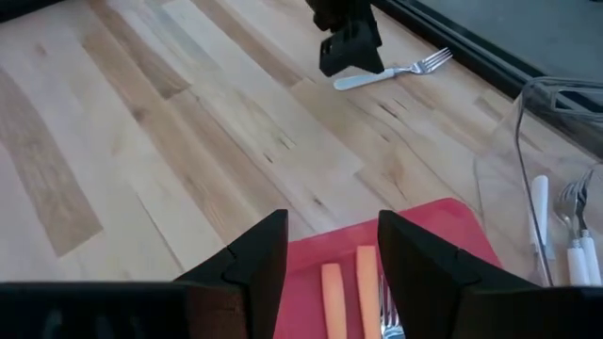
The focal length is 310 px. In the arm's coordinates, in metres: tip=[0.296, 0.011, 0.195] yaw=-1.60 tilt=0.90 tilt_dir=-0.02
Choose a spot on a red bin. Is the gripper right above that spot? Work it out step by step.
Red bin: pixel (452, 226)
Where the gripper would land: (320, 302)
Gap right in the image ≈ 0.112 m
Gap up in the image ≈ 0.053 m
Image right, in the arm's axes = (cos(yaw), sin(yaw)) = (cos(-1.60), sin(-1.60)) = (-0.029, -1.000)
Image up, in the arm's axes = (-sin(yaw), cos(yaw)) = (1.000, -0.029)
Move = gap right · image right + gap up · image up = 0.112 · (-0.029, -1.000) + 0.053 · (1.000, -0.029) = (0.050, -0.114) m
New position = tip + move = (0.296, 0.011) + (0.050, -0.114) = (0.346, -0.103) m
Length of the move = √(0.050² + (-0.114)²) = 0.124 m
Lined up (within 0.02 m)? 0.124 ≥ 0.02, so no
